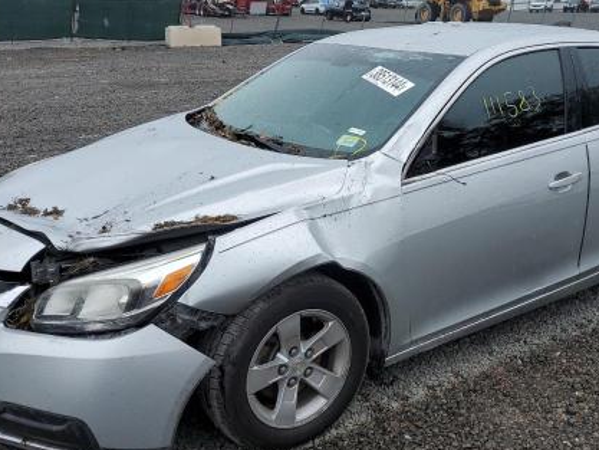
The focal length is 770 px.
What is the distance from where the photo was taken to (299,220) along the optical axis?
110 inches

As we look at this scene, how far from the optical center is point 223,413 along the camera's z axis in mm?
2697

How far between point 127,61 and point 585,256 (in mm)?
15701

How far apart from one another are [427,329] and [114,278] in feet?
4.45

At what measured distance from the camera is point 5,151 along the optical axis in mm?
8166

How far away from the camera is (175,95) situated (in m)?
12.3

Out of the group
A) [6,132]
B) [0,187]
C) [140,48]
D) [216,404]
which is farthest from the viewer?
[140,48]

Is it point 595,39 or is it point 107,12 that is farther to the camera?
point 107,12

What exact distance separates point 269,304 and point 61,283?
2.24ft

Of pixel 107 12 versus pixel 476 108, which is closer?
pixel 476 108

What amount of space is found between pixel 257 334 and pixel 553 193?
163cm

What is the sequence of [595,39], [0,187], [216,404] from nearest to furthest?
[216,404]
[0,187]
[595,39]

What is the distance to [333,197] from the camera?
114 inches

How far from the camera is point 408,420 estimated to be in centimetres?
316

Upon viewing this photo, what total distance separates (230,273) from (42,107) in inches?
365

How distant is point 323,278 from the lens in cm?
282

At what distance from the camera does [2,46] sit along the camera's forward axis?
20.8 metres

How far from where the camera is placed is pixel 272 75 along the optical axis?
4.12 metres

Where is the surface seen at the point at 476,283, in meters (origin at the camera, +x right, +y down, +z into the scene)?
(0.77, 0.26, 3.30)

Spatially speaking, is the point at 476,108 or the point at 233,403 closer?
the point at 233,403

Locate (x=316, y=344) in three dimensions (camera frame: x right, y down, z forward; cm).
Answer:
(7, 45, 286)

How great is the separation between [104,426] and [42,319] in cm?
39

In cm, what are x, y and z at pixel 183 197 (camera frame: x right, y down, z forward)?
(-42, -10, 283)
